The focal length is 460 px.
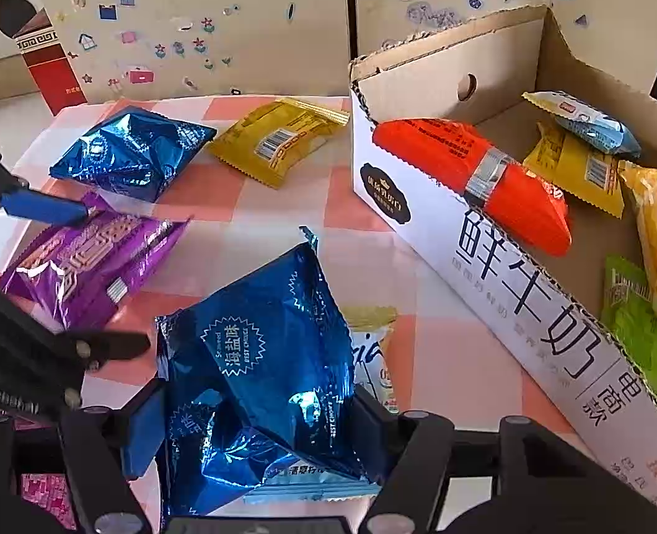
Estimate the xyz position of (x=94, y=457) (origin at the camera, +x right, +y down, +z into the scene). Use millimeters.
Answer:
(-39, 33, 67)

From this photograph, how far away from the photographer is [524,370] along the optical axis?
0.694ft

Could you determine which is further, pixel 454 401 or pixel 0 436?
pixel 454 401

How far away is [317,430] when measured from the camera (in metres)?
0.119

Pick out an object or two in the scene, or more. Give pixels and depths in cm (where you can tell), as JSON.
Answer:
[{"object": "red box", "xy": [49, 65], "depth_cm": 54.8}, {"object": "pink packet", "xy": [46, 493]}, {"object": "cardboard box", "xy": [524, 295], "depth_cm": 18.4}, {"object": "blue foil snack bag", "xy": [263, 350], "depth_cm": 12.6}]

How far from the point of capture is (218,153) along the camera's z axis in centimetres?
30.9

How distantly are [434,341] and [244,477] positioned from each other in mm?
135

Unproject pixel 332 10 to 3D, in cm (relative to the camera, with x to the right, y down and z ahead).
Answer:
(0.9, -19.2, 31.0)

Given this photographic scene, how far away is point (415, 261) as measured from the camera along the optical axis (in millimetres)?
253

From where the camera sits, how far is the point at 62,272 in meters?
0.208

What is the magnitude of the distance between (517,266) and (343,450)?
10.8 cm

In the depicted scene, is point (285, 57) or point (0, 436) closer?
point (0, 436)

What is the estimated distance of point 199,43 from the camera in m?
0.343

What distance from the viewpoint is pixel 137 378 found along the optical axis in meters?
0.215

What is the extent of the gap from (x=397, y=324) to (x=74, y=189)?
9.72 inches

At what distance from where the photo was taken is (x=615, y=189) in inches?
9.63

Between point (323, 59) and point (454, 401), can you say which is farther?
point (323, 59)

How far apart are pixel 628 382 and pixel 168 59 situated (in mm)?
398
